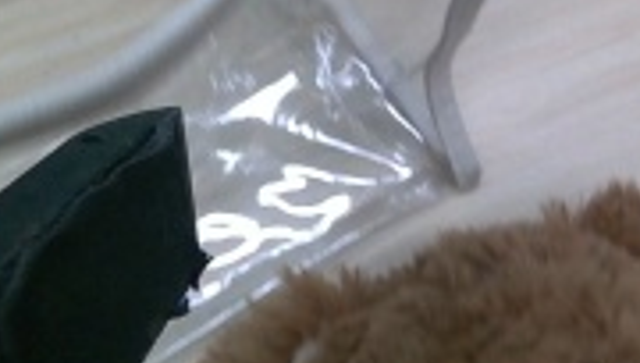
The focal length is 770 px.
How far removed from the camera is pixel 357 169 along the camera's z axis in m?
0.309

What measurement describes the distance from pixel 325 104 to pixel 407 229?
6.4 cm

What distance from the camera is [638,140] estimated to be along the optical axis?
30.1 centimetres

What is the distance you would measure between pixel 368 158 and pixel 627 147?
10.6cm

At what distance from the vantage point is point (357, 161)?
0.310 metres

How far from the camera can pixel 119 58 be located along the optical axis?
0.332 m

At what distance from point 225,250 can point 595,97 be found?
6.33 inches

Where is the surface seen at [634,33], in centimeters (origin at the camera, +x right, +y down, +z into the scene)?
(13.9, -6.5, 32.2)

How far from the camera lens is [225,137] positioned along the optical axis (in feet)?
1.051

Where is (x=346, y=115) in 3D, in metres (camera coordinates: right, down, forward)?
(0.012, -0.027, 0.319)

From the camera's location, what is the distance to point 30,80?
341 millimetres

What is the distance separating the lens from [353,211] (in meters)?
0.302

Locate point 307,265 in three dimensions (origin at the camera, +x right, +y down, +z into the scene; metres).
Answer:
(-0.003, 0.030, 0.295)

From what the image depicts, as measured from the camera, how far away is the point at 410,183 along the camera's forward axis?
0.303 metres

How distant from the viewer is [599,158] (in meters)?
0.299
